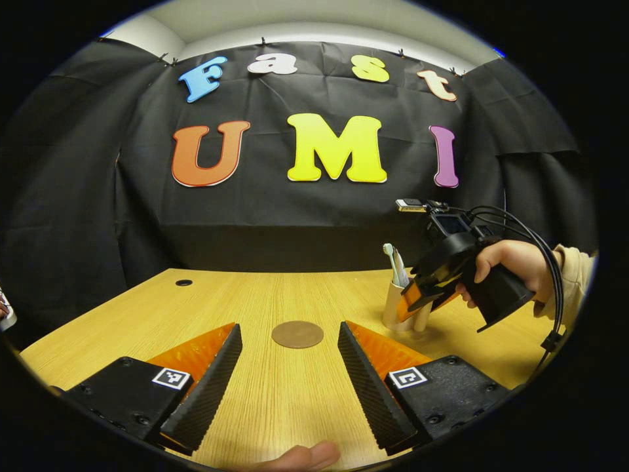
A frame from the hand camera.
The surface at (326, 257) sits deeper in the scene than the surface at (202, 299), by 28.1 centimeters.
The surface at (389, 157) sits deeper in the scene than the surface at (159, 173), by 13.9 centimeters.
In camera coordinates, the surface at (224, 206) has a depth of 62.3 centimeters.
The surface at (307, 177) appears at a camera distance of 67.0 centimeters.
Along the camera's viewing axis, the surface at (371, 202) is 70.3 centimeters out.
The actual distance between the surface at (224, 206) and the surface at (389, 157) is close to 61.8 centimeters.
